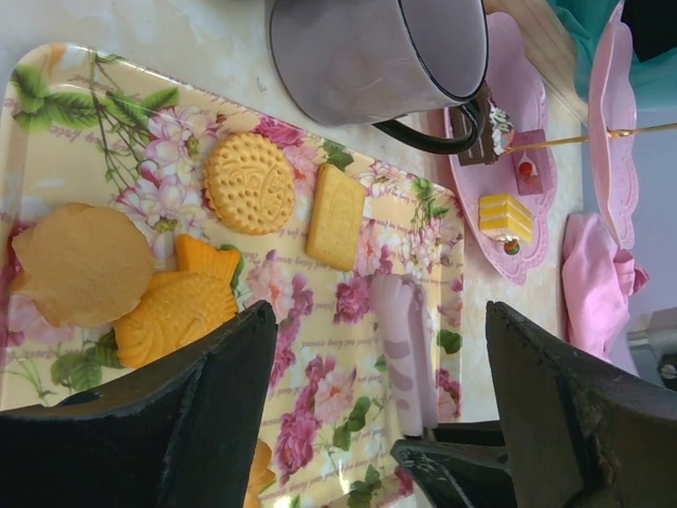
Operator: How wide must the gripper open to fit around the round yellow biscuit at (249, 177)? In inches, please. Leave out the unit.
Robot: 1.7
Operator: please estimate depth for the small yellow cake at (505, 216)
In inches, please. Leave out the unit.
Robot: 15.7
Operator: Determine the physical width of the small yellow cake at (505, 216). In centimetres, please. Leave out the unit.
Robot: 4.2
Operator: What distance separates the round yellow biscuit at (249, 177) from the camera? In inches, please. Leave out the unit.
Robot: 8.3
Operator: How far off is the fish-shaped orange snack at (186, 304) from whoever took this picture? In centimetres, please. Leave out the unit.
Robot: 17.7
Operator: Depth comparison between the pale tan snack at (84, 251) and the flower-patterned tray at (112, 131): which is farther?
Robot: flower-patterned tray
